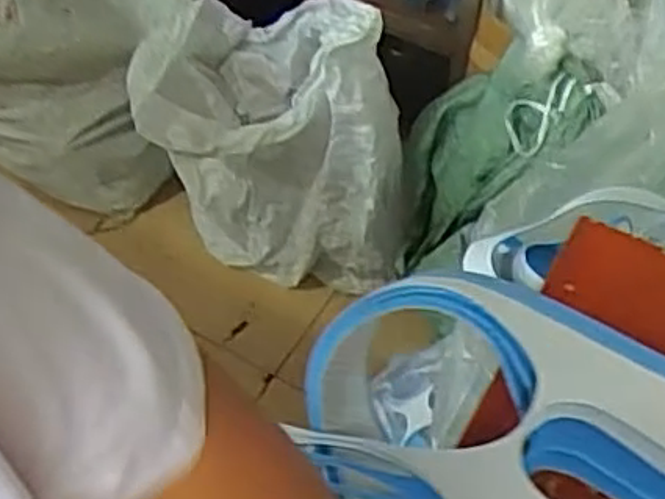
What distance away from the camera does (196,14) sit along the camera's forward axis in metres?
1.470

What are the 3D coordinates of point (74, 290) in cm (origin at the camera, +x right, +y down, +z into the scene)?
(-8.8, 1.4, 31.9)

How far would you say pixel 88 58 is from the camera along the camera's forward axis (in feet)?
4.988

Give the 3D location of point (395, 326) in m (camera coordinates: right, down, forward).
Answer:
(0.097, 0.119, 1.450)

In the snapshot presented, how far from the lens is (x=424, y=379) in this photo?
1.202 metres

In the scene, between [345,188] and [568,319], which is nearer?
[568,319]

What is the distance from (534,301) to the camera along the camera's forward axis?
1.704ft

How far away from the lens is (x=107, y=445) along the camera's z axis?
0.313 m

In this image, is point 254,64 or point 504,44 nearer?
point 504,44

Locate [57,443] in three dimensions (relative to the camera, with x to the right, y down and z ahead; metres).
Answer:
(-0.088, 0.062, 0.302)

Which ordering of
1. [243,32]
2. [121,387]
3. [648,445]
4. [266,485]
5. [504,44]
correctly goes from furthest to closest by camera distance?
[243,32]
[504,44]
[648,445]
[266,485]
[121,387]

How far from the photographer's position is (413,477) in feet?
1.588

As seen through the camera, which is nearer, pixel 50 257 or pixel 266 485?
pixel 50 257

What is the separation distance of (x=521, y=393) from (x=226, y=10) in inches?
43.57

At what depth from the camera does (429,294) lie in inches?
20.10

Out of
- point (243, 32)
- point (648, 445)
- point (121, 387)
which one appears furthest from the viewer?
point (243, 32)

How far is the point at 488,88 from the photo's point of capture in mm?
1315

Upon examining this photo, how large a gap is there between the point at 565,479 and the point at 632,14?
2.980ft

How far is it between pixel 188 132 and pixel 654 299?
39.51 inches

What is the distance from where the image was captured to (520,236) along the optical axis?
2.630 ft

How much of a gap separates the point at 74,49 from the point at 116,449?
130.7 cm

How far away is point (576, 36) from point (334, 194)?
49.8 centimetres

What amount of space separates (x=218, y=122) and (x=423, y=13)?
37.1cm
